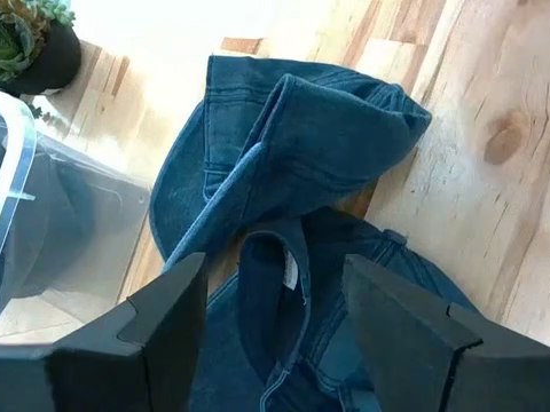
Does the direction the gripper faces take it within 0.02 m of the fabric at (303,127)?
Nope.
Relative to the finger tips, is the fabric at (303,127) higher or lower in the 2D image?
Higher.
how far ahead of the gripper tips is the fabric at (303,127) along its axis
9 cm.
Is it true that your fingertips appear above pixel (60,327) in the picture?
Yep.
